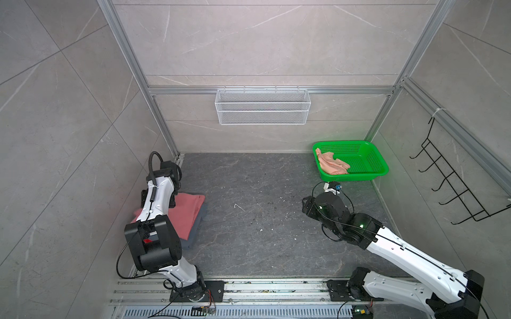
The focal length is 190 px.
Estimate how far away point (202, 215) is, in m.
0.94
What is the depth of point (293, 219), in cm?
94.6
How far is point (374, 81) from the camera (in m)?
0.92
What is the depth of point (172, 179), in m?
0.62
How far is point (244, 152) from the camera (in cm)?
124.1
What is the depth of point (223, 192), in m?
1.04
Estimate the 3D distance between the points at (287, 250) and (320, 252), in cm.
14.4
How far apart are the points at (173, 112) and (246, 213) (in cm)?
66.8
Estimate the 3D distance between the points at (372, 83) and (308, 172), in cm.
54.3
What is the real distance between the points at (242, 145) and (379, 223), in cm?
88.9
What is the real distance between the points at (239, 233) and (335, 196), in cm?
52.4
